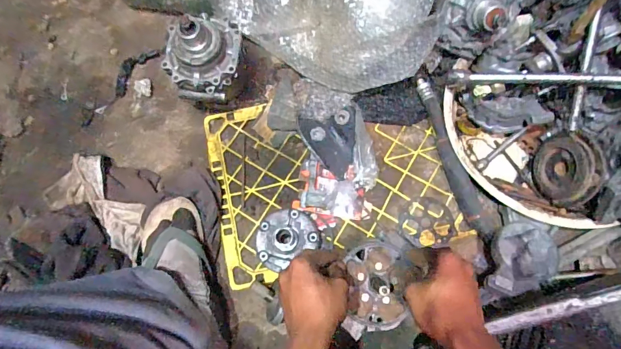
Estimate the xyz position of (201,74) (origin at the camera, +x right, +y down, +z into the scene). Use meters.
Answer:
(-0.173, -0.159, 0.597)

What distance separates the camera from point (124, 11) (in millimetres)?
798

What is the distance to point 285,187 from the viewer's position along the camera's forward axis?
66.8cm

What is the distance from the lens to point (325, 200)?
2.071ft

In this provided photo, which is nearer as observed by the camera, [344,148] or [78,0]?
[344,148]

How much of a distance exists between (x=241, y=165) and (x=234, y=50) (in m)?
0.198

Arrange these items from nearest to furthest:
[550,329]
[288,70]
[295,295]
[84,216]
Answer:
[295,295], [550,329], [84,216], [288,70]

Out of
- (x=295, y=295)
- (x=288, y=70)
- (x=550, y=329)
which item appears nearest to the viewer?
(x=295, y=295)

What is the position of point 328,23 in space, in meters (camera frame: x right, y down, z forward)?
(0.031, -0.258, 0.645)

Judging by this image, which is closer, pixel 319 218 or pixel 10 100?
pixel 319 218

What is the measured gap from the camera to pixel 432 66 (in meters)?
0.677

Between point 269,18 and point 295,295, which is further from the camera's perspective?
point 269,18

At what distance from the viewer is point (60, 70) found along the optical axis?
0.760m

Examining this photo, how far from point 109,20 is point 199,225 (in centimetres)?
50.1

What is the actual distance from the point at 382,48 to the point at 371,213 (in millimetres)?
271

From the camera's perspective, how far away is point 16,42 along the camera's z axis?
2.530ft

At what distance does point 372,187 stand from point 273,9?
36.8 cm

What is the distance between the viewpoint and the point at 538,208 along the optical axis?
2.069 ft

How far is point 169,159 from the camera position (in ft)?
2.291

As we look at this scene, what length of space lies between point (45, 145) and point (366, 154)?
600mm

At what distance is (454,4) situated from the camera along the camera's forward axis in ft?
1.907

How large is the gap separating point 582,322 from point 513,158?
27.5 centimetres

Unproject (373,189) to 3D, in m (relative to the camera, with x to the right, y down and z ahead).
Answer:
(0.109, 0.026, 0.654)
